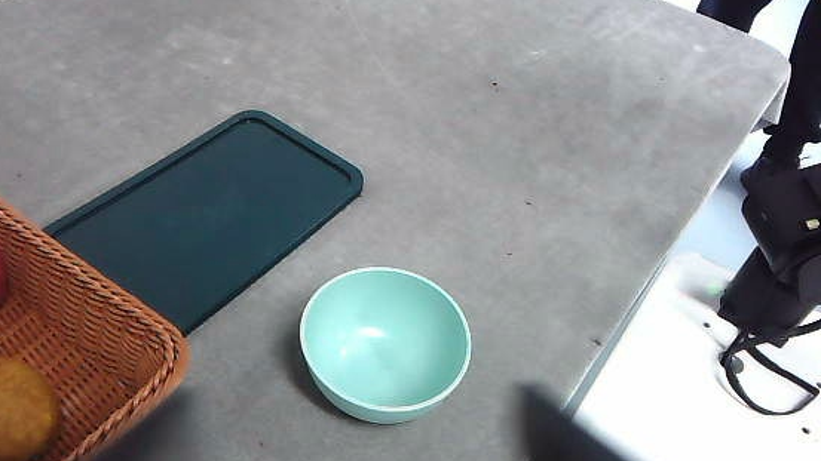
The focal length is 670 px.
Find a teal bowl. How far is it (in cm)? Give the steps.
Pixel: (386, 344)
Edges: (344, 273), (425, 411)
Size in the image = sqrt((425 - 344)**2 + (411 - 273)**2) = 160 px
True size ~ 11.7 cm
Distance from the camera = focal length * true size / size in the image = 670 * 11.7 / 160 = 49.0 cm
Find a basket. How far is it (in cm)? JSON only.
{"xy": [80, 332], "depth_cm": 48.6}
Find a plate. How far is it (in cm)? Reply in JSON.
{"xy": [205, 214], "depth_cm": 60.5}
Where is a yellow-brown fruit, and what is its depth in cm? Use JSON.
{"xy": [6, 408], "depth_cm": 40.9}
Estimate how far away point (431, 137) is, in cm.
71.6
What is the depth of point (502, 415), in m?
0.498
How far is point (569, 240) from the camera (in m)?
0.627
